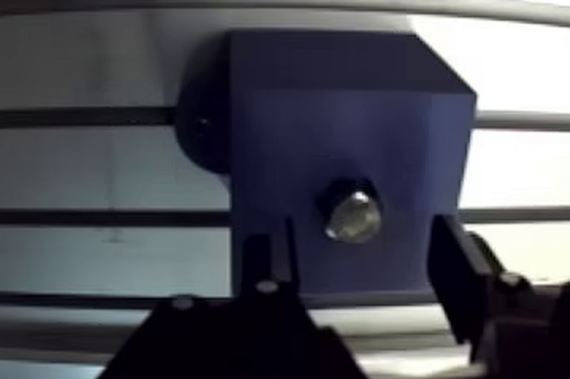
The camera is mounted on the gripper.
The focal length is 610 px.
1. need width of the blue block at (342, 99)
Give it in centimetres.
7cm
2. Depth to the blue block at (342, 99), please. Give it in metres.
0.17m
